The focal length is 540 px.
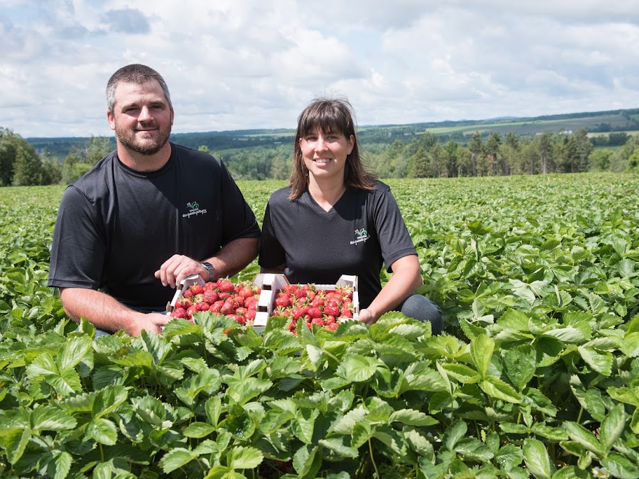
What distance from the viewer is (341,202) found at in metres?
3.54

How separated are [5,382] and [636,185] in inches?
769

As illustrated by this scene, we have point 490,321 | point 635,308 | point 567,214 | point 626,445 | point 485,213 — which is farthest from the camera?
point 485,213

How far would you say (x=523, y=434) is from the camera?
77.4 inches

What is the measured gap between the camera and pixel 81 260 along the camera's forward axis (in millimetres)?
3242

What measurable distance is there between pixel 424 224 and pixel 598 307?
4.80 meters

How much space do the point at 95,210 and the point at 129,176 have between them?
32 cm

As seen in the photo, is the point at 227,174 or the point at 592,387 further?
the point at 227,174

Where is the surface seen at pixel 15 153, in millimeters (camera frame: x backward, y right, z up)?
(-70884, -39667, 11301)

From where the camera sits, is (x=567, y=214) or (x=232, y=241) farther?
(x=567, y=214)

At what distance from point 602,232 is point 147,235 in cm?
451

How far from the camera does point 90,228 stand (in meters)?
3.30

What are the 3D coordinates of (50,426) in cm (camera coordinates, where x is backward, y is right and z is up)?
(-167, -83, -57)

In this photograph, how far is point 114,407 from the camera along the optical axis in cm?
170

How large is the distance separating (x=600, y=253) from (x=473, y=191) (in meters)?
15.9

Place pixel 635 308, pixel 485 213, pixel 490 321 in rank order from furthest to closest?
1. pixel 485 213
2. pixel 635 308
3. pixel 490 321

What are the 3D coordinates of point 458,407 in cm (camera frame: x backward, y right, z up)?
(-189, 49, -59)

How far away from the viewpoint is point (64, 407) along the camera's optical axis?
5.60 feet

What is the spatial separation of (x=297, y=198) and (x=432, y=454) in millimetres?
2143

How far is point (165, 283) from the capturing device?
3154mm

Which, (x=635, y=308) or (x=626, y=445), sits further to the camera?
(x=635, y=308)

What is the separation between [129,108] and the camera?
3318 mm

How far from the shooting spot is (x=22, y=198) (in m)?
29.7
